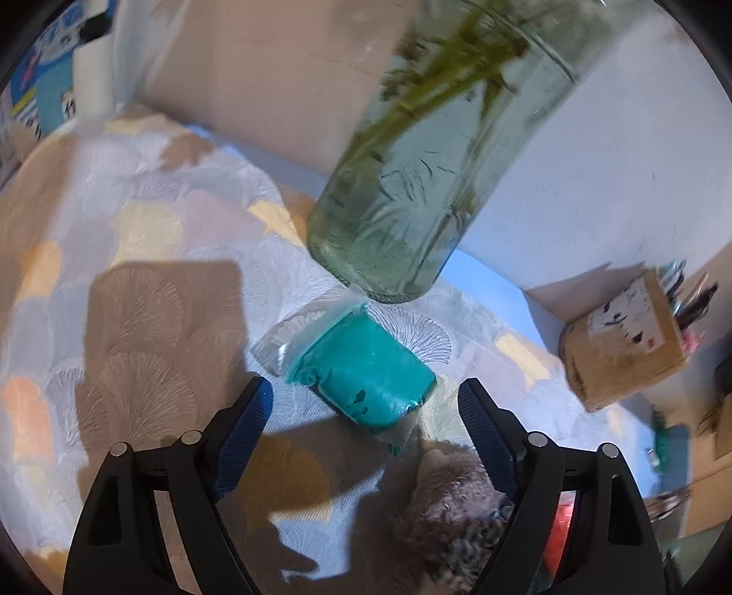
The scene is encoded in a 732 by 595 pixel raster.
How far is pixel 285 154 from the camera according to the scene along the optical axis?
0.670 feet

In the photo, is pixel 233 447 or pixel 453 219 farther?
pixel 453 219

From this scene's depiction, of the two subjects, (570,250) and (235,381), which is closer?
(235,381)

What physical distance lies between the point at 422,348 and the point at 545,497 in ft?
0.35

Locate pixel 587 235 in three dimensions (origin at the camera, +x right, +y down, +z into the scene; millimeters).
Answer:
(179, -57, 167)

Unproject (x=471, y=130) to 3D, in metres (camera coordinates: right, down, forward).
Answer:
(0.047, -0.076, 0.099)

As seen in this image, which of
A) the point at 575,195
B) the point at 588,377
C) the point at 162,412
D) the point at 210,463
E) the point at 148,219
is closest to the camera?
the point at 210,463

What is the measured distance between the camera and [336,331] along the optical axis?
0.11 meters

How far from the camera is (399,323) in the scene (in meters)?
0.15

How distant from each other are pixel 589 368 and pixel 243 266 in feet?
0.88

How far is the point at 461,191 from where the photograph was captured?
0.404 feet

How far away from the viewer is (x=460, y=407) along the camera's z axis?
0.358 ft

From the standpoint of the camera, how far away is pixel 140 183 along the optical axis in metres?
0.14

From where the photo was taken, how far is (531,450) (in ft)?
0.21

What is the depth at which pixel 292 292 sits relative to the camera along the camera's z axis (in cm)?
14.1

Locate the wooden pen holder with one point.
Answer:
(623, 346)

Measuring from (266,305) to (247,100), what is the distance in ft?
0.59

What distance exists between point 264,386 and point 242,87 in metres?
0.23
